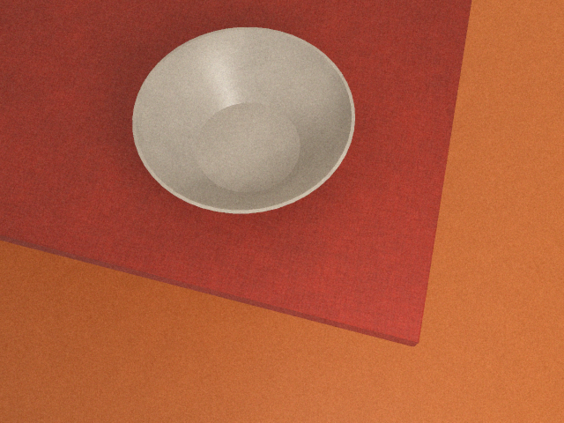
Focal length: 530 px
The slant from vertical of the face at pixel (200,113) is 44°.
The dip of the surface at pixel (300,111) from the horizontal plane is 46°.
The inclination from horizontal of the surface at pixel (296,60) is 55°.
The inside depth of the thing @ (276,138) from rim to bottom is 7.3 centimetres.
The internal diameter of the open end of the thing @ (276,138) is 24.7 centimetres.
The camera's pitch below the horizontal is 66°.
